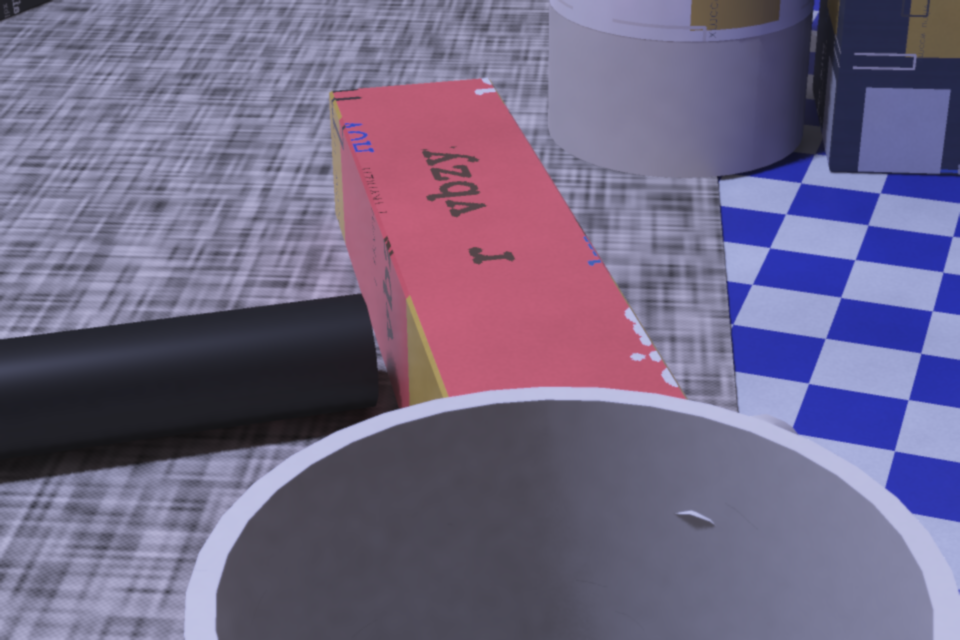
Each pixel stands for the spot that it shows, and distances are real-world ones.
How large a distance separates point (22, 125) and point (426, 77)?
128 mm

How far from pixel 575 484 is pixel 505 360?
0.11 meters

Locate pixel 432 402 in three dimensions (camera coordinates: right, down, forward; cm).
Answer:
(-0.6, 1.0, 20.3)

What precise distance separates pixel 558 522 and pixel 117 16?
447 millimetres

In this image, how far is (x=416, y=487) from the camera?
0.20 m

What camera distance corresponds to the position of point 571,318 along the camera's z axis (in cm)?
33.5

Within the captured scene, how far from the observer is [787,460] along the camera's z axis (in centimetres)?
19.5

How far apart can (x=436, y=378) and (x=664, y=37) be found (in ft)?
0.60

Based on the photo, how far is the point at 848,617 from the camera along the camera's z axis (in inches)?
7.61

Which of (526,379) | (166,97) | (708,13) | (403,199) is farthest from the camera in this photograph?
(166,97)

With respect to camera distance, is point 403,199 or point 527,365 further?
point 403,199

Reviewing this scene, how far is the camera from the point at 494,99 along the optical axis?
1.441 ft

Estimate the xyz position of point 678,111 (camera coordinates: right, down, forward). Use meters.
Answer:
(0.055, -0.058, 0.475)

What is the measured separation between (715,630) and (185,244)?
0.27m

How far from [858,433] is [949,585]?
199mm

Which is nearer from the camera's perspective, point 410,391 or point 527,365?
point 527,365

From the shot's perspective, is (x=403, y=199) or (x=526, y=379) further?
(x=403, y=199)

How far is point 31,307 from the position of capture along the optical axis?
418mm

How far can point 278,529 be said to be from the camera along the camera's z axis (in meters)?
0.19

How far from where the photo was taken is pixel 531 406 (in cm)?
20.4

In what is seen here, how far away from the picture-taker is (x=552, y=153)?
50.0cm

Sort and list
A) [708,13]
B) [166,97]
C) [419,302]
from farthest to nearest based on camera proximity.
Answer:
[166,97] → [708,13] → [419,302]

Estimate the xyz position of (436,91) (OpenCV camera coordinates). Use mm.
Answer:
(-11, -59, 445)
